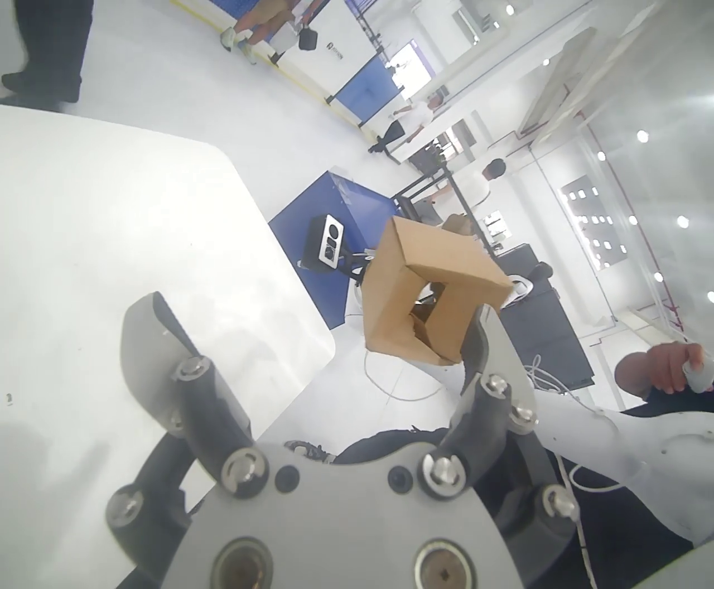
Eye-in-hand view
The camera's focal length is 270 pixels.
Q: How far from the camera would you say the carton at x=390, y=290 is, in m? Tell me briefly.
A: Maybe 0.18 m.
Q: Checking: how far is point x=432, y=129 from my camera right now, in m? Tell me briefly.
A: Close to 5.24 m.
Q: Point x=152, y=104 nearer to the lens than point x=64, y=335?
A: No.
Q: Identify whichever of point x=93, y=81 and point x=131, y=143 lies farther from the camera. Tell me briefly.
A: Probably point x=93, y=81.
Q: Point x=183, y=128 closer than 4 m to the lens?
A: Yes.
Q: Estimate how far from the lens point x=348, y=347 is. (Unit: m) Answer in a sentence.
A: It's about 1.92 m away.
